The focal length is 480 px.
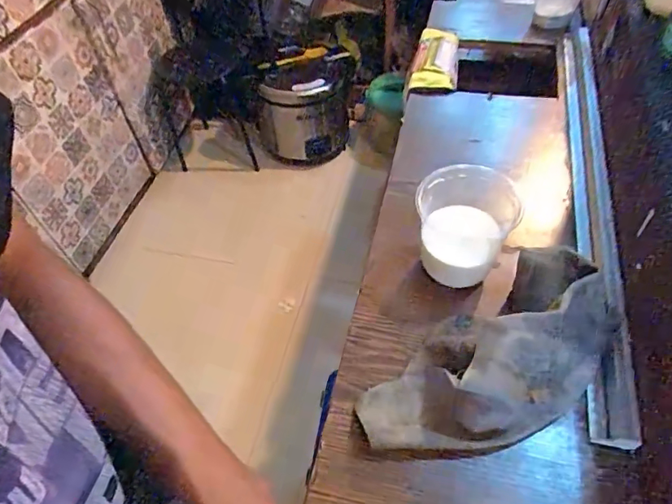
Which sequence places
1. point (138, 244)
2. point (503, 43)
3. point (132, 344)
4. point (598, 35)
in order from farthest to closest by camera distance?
point (138, 244)
point (503, 43)
point (598, 35)
point (132, 344)

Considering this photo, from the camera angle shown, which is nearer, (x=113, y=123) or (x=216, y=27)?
(x=113, y=123)

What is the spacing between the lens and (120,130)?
5.623ft

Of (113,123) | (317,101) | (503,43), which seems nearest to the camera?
(503,43)

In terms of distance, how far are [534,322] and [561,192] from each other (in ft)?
0.730

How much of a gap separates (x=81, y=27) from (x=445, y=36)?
119.7 centimetres

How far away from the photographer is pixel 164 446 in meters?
0.326

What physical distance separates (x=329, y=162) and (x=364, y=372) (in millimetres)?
1692

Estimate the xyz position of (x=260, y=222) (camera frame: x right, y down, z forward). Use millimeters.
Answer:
(-333, -131, 2145)

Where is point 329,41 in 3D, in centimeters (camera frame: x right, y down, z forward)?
(-2.4, -83.3, 191.8)

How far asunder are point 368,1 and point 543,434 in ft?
5.291

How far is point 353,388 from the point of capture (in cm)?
40.8

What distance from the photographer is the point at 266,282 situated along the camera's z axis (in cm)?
221.1

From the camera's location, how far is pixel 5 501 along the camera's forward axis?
22.7cm

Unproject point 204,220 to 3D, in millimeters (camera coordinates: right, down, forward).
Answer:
(-587, -140, 2165)

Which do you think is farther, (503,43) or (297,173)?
(297,173)

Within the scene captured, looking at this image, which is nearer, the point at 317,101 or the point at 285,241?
the point at 317,101

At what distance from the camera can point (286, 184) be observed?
209.1cm

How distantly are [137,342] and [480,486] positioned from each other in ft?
0.923

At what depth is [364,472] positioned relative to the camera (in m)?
0.370

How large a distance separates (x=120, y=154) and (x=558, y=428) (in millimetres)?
1737

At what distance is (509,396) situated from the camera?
1.142 ft

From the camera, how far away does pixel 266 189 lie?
6.839ft
